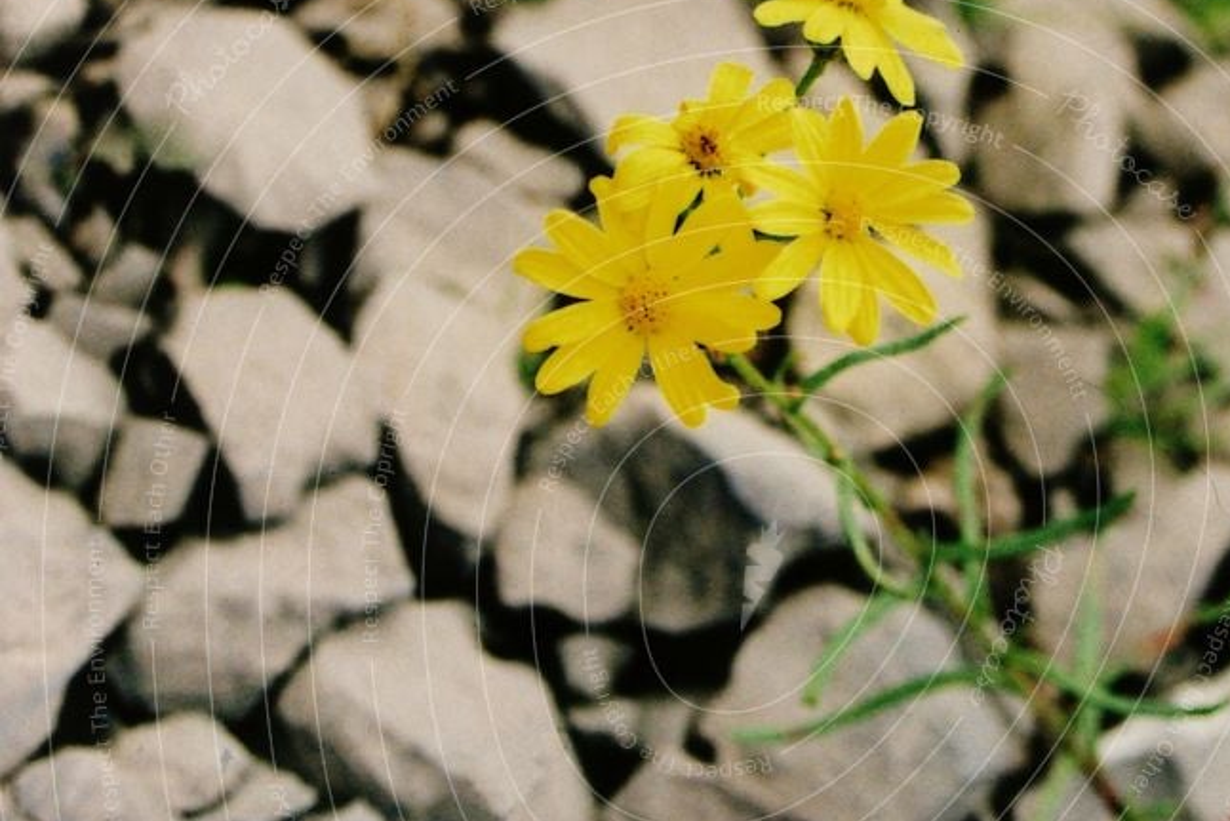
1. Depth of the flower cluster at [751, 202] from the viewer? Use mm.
171
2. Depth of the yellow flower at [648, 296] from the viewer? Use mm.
169
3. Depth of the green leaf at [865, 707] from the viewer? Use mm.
189
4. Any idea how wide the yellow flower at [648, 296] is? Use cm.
2.6
